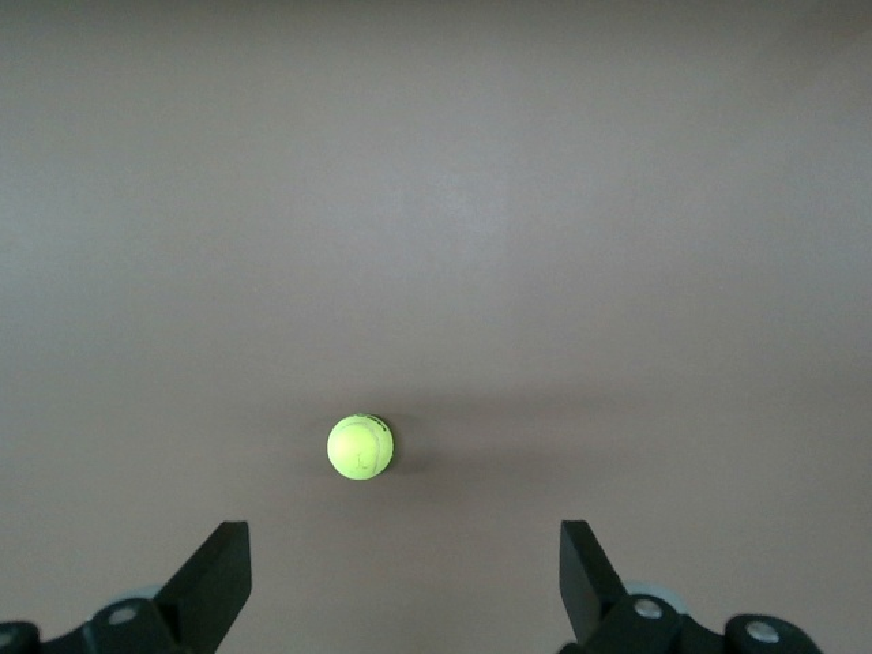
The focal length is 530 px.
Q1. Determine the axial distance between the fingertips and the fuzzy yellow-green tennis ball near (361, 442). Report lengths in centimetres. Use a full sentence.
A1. To be level with the fuzzy yellow-green tennis ball near (361, 442), the gripper must still advance 33.9 centimetres.

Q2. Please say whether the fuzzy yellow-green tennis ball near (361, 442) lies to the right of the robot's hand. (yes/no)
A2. no

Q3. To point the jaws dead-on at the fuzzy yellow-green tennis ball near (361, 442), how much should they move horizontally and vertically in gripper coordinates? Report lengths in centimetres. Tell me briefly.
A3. Go 6.6 centimetres to the left and 7.3 centimetres down.

